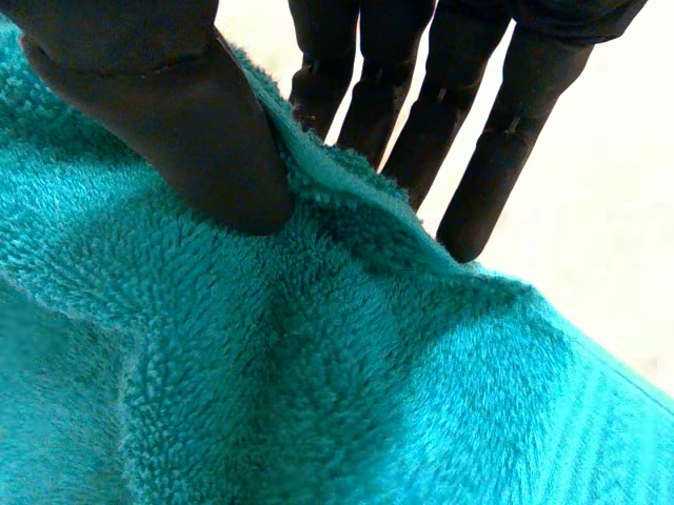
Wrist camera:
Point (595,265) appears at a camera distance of 21 inches.
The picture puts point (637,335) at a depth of 20 inches.
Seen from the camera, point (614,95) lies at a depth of 21 inches.
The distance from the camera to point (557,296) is 22 inches.
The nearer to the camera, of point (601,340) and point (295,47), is point (601,340).
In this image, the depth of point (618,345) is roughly 21 inches.
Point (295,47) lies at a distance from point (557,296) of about 23 inches.
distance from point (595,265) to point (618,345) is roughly 4 inches
